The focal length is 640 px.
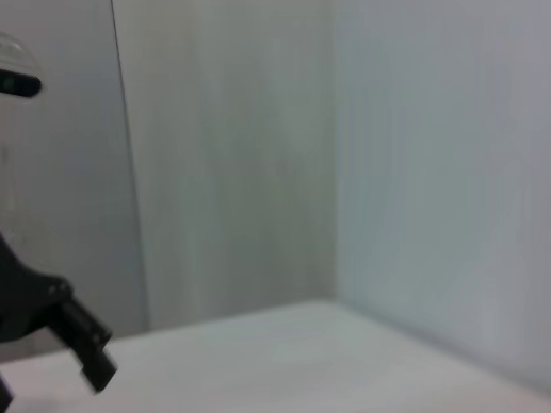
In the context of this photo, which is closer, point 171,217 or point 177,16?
point 177,16

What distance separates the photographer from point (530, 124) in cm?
54.9

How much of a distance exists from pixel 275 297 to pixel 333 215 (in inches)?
8.12

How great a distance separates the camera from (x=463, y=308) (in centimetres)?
65.7

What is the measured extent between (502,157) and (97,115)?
2.756 feet

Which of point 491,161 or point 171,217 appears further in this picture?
point 171,217

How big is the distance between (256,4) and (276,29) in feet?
0.191

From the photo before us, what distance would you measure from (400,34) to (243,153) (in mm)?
371

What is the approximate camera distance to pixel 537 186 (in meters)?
0.551

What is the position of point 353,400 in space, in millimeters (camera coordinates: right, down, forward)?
(67, 168, 552)

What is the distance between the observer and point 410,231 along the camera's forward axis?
2.355ft

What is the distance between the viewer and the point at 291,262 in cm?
95.3

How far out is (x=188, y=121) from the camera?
3.659ft

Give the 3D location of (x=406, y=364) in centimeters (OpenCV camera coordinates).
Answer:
(12.5, 15.1, 61.1)

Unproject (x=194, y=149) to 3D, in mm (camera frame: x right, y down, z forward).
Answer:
(-139, -98, 1114)

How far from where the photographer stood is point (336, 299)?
873 millimetres

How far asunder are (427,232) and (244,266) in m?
0.417

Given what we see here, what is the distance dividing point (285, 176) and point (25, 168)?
555 millimetres

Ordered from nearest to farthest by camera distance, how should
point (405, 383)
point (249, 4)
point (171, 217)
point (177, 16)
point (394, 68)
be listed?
point (405, 383), point (394, 68), point (249, 4), point (177, 16), point (171, 217)

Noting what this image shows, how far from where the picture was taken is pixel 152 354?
2.250 feet

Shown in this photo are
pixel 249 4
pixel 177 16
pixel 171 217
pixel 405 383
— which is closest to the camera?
pixel 405 383

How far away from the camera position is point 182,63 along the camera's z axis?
43.18 inches
